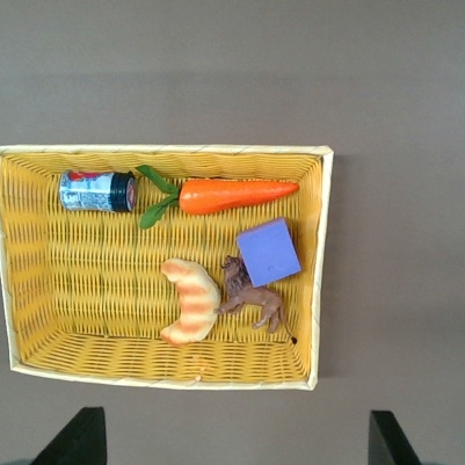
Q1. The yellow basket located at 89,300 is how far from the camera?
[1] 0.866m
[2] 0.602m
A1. [2]

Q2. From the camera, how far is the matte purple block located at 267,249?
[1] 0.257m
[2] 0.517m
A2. [2]

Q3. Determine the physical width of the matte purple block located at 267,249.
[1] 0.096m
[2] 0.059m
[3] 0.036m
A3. [2]

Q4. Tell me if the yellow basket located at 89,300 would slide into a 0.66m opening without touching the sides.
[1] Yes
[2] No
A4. [1]

